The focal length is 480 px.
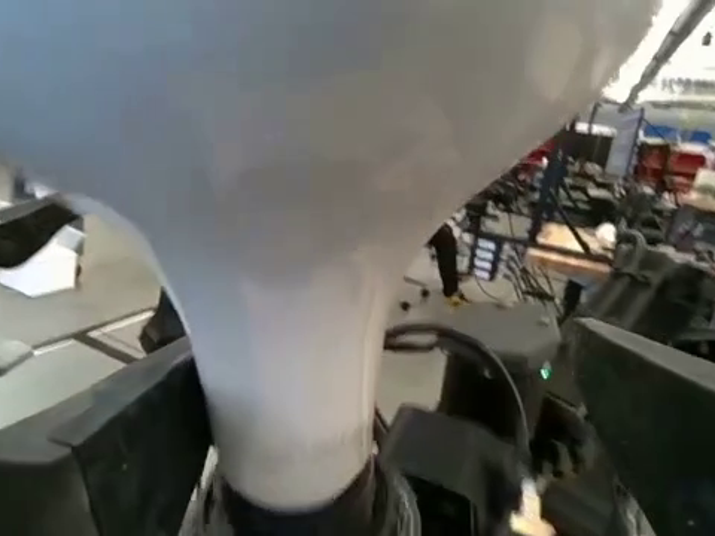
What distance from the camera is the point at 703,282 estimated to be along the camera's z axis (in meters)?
0.40

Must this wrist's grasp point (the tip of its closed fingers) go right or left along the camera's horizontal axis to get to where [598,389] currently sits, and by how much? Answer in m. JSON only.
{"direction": "right", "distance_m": 0.039}

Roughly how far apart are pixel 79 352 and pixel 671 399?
2656 mm

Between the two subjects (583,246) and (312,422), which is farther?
(583,246)

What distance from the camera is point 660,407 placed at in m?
0.08

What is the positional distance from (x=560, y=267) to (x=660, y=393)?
6.178 ft

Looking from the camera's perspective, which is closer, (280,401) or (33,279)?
(280,401)

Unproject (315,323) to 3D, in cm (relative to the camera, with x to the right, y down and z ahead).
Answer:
(-0.7, 0.9, 7.8)

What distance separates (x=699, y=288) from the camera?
39.2cm

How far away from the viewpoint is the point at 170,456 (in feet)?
0.26

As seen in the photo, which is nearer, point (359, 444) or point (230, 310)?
point (230, 310)

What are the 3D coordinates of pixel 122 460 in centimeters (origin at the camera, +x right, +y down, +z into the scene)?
(-3.3, 2.7, 6.7)

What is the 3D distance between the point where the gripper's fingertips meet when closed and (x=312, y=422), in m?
0.03

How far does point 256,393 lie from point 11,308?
3169 mm

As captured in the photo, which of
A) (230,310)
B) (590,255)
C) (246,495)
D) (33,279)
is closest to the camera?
(230,310)

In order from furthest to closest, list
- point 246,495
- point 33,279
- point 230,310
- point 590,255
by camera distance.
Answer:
point 33,279, point 590,255, point 246,495, point 230,310

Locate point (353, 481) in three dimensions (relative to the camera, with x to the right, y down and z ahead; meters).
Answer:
(-0.001, 0.046, 0.104)

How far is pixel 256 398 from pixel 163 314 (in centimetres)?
70.9

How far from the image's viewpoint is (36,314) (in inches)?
102.43

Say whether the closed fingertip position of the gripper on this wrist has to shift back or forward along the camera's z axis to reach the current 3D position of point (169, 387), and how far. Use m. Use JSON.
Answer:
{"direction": "back", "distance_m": 0.030}

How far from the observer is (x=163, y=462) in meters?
0.08

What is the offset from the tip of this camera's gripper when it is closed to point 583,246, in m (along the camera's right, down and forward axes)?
(0.927, -0.108, 1.890)

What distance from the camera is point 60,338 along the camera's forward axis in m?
2.40

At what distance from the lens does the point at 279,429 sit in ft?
0.29

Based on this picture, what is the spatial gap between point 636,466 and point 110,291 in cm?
336.6

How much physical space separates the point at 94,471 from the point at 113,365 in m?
2.48

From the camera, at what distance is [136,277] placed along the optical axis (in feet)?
10.86
